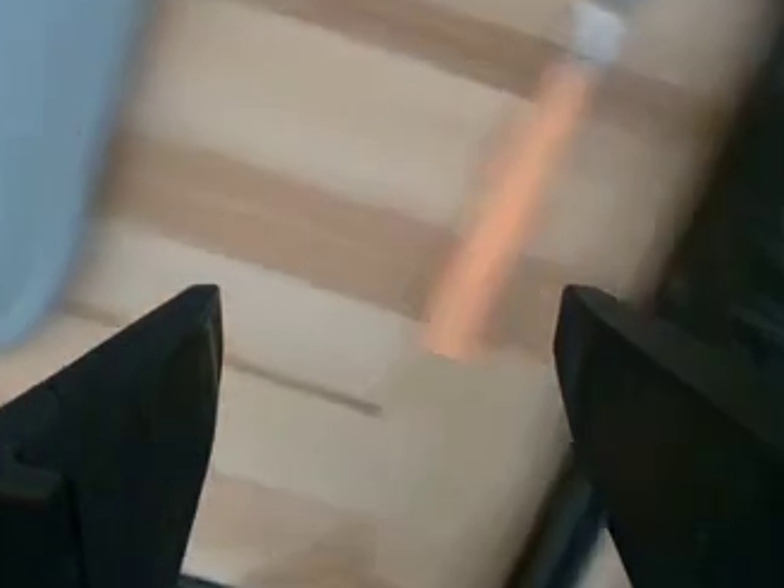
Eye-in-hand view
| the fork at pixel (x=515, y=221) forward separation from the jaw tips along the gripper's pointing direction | 16.4 centimetres |
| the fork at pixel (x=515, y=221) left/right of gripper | right |
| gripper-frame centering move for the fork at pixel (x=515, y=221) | right by 5.9 centimetres; down by 5.4 centimetres |
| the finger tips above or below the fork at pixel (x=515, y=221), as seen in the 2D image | below |
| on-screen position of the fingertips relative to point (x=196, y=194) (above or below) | below |
